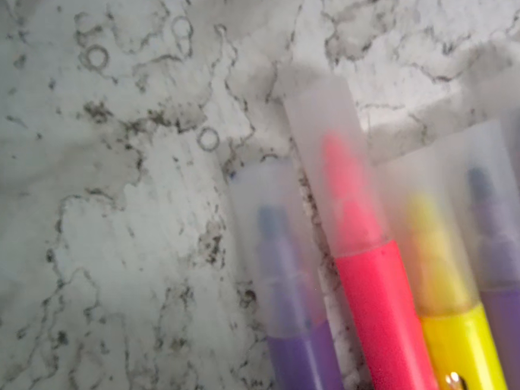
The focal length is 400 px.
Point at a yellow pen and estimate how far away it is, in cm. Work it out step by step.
Position in the image: (456, 330)
Endpoints: (437, 378), (498, 359)
Apparent size = √((498 − 437)² + (378 − 359)²) = 64 px
Actual size ≈ 1.4 cm
Depth = focal length × actual size / apparent size = 400 × 1.4 / 64 = 8.8 cm
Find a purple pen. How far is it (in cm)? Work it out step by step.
Position in the image: (274, 229)
Endpoints: (275, 378), (338, 364)
Apparent size = √((338 − 275)² + (378 − 364)²) = 65 px
Actual size ≈ 1.5 cm
Depth = focal length × actual size / apparent size = 400 × 1.5 / 65 = 9.2 cm
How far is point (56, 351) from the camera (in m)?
0.095
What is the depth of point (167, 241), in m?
0.096
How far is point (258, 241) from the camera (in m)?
0.092
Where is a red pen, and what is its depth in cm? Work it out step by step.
Position in the image: (349, 169)
Endpoints: (360, 341), (419, 323)
Apparent size = √((419 − 360)² + (341 − 323)²) = 62 px
Actual size ≈ 1.4 cm
Depth = focal length × actual size / apparent size = 400 × 1.4 / 62 = 9.0 cm
